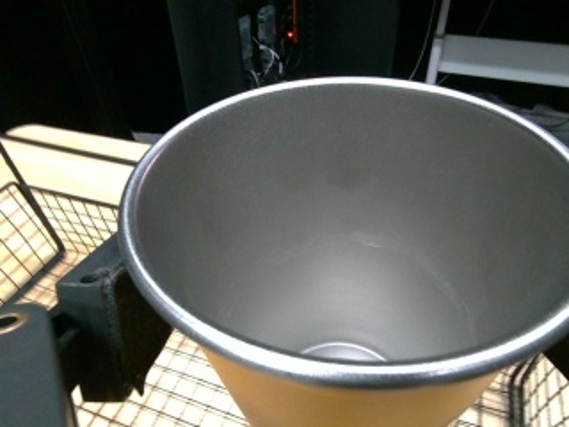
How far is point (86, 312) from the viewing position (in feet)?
0.22

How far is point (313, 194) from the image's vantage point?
0.362 ft

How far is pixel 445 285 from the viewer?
10.0 cm

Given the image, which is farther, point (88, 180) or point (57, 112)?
point (57, 112)

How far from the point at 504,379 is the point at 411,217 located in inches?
7.67

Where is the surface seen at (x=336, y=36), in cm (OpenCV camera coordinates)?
(22.2, -74.6, 161.2)

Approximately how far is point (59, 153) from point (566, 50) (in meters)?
1.58

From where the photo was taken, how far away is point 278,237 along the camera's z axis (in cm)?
11.2

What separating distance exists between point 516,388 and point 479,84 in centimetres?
190.0

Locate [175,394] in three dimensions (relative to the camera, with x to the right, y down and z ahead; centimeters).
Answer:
(-6.8, 11.3, 24.6)

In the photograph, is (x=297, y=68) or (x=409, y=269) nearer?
(x=409, y=269)

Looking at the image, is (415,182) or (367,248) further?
(367,248)

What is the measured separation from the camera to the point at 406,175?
0.10 metres

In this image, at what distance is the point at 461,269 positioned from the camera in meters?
0.10

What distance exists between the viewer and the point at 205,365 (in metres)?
0.26

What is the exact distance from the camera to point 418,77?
180.0 cm

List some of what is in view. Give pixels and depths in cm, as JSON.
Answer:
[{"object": "cup", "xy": [361, 258], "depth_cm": 12.2}]

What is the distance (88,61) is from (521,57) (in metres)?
1.50
